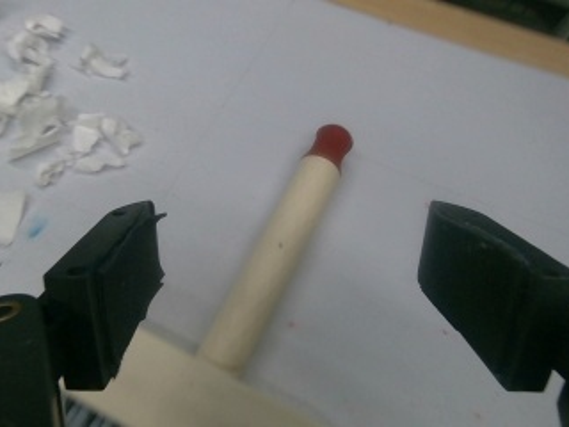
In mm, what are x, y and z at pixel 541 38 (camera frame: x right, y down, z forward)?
(242, -166, 381)

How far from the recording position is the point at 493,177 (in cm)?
24.6

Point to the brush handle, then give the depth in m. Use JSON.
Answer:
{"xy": [283, 241], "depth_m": 0.194}

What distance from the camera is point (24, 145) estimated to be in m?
0.201

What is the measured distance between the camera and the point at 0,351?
55 millimetres

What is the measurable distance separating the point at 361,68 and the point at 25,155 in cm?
22.5

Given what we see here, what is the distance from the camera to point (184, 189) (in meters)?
0.204

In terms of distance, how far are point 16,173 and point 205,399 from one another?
0.499ft

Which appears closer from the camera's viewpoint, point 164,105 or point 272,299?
point 272,299

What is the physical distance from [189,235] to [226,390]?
0.079 metres

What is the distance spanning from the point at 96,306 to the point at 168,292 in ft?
0.365

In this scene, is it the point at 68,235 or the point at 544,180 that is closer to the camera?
the point at 68,235

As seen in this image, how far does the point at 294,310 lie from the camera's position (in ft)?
0.590

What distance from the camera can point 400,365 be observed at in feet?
0.575

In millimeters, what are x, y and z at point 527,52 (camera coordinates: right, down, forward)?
(218, -145, 362)

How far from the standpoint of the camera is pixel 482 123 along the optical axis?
0.271 metres

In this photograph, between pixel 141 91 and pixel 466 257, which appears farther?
pixel 141 91

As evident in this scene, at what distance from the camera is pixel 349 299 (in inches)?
7.39
